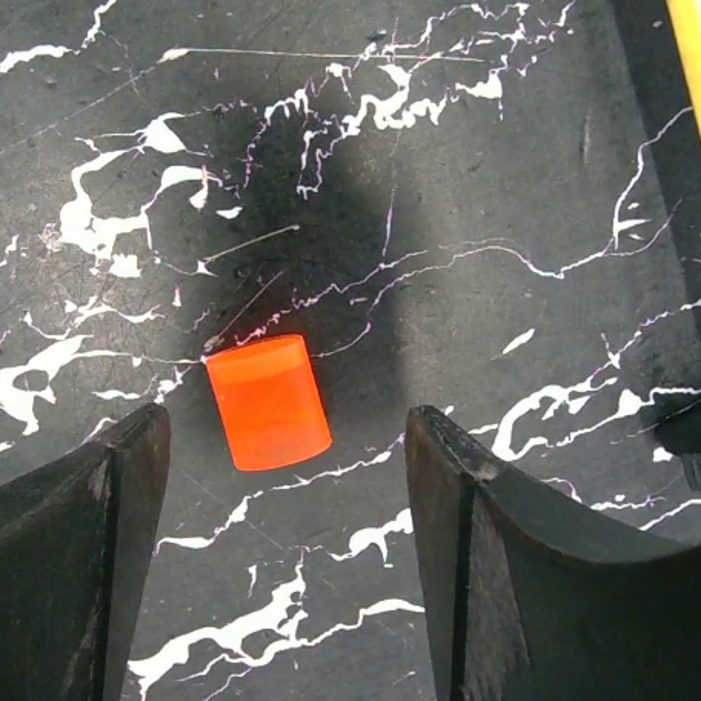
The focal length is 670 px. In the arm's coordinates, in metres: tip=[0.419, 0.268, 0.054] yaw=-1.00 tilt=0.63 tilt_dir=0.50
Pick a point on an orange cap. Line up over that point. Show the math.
Orange cap: pixel (262, 374)
Where the gripper would land: (283, 389)
Offset right in the image ≈ -0.005 m
Offset up in the image ≈ 0.004 m
Image right, in the arm's axes = (cos(yaw), sin(yaw)) = (cos(-1.00), sin(-1.00)) = (0.540, -0.841)
Image up, in the arm's axes = (-sin(yaw), cos(yaw)) = (0.841, 0.540)
Move = offset right × image right + offset up × image up = -0.005 × (0.540, -0.841) + 0.004 × (0.841, 0.540) = (0.001, 0.006) m
New position = tip + move = (0.419, 0.268) + (0.001, 0.006) = (0.420, 0.274) m
Distance to move = √(0.001² + 0.006²) = 0.006 m
Lined up already (within 0.02 m)? 0.006 < 0.02, so yes
